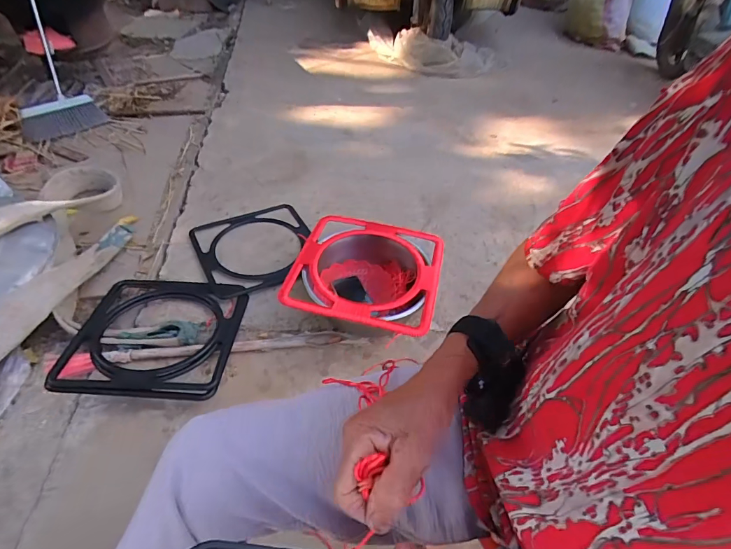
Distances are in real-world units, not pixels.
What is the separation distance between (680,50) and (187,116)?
2.528m

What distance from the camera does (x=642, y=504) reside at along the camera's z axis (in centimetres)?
19.6

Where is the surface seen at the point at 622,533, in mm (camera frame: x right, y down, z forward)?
(130, 131, 198)

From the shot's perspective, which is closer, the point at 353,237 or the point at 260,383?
the point at 260,383

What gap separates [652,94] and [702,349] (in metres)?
2.528

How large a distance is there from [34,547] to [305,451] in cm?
61.9

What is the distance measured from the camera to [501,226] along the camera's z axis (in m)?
1.292

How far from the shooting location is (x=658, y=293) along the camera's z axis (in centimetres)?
21.4

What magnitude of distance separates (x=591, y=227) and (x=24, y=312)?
1.122 metres

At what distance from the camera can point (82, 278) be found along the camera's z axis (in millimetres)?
1001

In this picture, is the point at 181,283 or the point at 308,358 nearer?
the point at 308,358

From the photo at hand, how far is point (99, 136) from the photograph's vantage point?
1730mm

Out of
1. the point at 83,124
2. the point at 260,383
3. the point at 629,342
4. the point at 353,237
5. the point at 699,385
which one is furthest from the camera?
the point at 83,124

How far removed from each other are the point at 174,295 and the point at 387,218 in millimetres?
672

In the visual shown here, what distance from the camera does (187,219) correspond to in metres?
1.269

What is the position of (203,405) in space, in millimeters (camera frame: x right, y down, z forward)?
(-339, 275, 824)

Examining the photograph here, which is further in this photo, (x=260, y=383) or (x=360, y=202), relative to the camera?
(x=360, y=202)

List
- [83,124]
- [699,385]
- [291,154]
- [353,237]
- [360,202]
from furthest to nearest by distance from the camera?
[83,124]
[291,154]
[360,202]
[353,237]
[699,385]

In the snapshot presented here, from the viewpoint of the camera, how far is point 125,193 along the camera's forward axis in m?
1.332

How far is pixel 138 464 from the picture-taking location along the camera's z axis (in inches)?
29.92

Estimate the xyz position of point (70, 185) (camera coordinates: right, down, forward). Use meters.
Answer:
(-0.991, -0.297, 1.319)

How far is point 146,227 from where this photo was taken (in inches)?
50.69

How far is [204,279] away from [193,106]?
1.242 m
